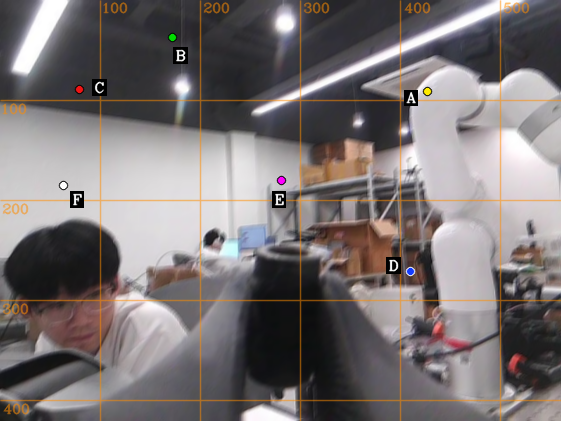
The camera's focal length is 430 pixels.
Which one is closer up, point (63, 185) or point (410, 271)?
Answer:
point (63, 185)
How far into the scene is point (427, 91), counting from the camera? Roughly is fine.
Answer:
77 cm
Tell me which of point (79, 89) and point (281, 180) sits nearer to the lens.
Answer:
point (79, 89)
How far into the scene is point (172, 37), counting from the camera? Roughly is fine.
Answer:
401 cm
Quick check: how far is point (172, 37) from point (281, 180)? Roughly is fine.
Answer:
196 cm
